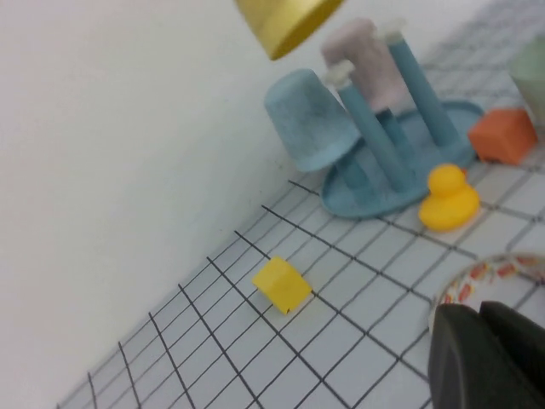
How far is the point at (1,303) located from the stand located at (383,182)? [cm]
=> 43.8cm
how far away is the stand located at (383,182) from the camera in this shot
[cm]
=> 54.8cm
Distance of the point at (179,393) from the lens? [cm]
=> 48.6cm
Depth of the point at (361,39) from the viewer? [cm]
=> 51.5cm
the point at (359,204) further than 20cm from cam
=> yes
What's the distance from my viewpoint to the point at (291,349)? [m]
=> 0.435m
